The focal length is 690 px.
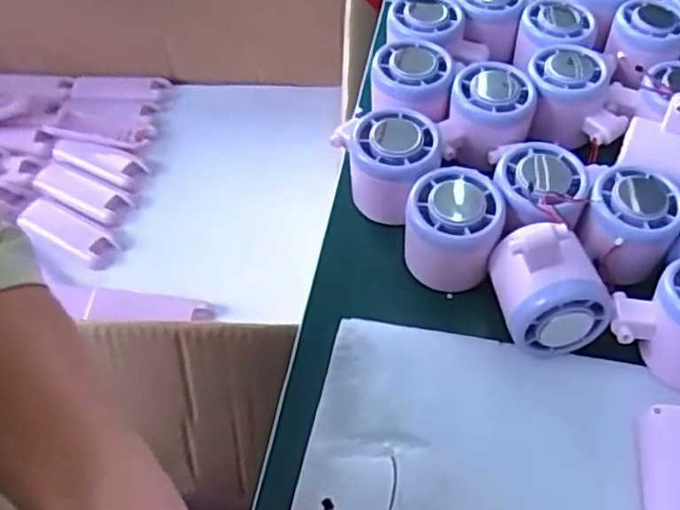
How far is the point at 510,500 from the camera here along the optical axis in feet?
1.10

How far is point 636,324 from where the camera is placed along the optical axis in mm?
356

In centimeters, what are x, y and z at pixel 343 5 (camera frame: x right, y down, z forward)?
(0.5, -26.9, 73.1)

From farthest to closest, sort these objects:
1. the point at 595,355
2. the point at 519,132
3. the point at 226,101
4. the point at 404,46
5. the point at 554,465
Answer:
1. the point at 226,101
2. the point at 404,46
3. the point at 519,132
4. the point at 595,355
5. the point at 554,465

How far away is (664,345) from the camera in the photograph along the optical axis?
1.185 feet

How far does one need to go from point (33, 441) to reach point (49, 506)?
0.098ft

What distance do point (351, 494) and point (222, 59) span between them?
631 millimetres

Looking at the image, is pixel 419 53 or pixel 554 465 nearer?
pixel 554 465

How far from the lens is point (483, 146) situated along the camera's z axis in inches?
17.30

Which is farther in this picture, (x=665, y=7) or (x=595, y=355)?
(x=665, y=7)

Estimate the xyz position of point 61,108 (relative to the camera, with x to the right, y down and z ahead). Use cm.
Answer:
(-31.2, -16.9, 82.0)

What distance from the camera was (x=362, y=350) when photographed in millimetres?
386

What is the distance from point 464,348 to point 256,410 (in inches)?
7.52

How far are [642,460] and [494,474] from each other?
0.242 feet

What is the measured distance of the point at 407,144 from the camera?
40.6 centimetres

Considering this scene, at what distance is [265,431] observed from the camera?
0.51 meters

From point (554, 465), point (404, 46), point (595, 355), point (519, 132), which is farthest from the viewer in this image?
point (404, 46)

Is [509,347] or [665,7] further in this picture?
[665,7]

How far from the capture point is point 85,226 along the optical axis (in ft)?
2.40

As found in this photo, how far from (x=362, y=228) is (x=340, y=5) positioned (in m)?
0.38

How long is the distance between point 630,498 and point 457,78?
10.64 inches

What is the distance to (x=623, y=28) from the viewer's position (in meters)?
0.49

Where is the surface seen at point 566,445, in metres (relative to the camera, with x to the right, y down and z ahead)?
(0.115, 0.096, 0.343)
